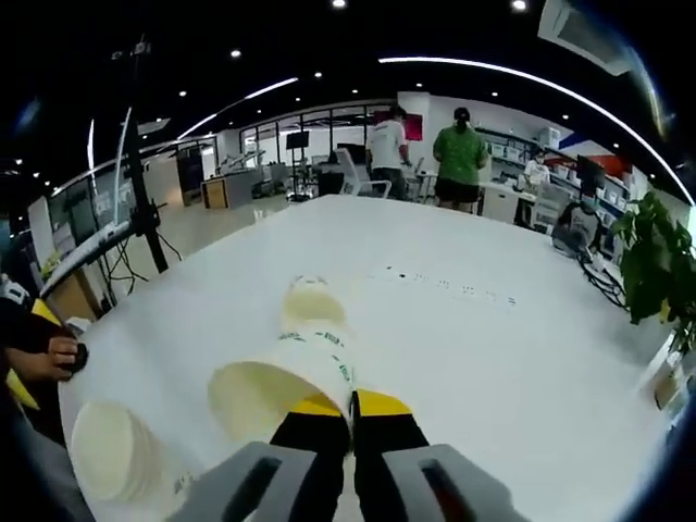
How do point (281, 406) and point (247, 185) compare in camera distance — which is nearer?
point (281, 406)

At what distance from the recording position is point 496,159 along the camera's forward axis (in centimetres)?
320.5

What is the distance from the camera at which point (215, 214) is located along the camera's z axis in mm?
3793

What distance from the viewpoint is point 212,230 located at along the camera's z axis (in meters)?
2.992

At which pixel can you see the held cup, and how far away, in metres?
(281, 382), 0.090 metres

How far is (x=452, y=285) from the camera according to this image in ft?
1.221

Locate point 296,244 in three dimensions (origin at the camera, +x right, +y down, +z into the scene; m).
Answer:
(-0.124, -0.085, 0.526)

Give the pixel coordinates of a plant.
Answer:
[651,250]

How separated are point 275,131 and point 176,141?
2891 millimetres

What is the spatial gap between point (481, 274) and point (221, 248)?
61.1cm

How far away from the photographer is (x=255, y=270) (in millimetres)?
421

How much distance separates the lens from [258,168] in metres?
4.369

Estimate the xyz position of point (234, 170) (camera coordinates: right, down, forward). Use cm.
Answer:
(-246.6, -236.5, 407.5)

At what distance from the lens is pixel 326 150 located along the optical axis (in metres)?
4.701

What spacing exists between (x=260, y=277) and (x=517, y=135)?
4952 millimetres

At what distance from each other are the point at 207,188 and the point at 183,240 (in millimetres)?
1905

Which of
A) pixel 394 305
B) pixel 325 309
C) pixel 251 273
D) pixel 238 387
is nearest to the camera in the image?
pixel 238 387

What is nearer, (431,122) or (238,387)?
(238,387)

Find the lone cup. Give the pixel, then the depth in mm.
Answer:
(311, 305), 249 mm

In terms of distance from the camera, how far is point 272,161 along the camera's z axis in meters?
5.026
